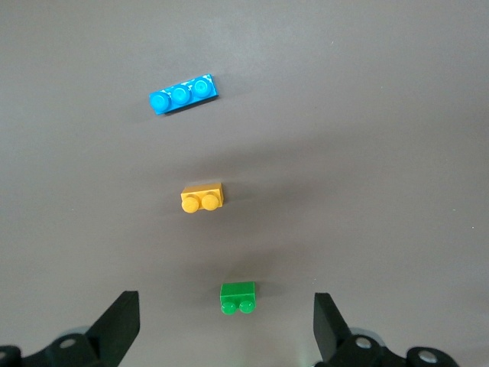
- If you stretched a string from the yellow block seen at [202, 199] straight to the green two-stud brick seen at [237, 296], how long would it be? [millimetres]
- The direct distance between the yellow block and the green two-stud brick seen at [237, 296] works out to 196 mm.
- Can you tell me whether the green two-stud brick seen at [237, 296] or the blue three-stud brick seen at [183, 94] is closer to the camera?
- Of the blue three-stud brick seen at [183, 94] and the green two-stud brick seen at [237, 296], the one nearer the lens is the blue three-stud brick.
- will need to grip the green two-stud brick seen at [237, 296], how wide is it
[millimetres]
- A gripper closing on the green two-stud brick seen at [237, 296] needs an opening of about 63 mm.
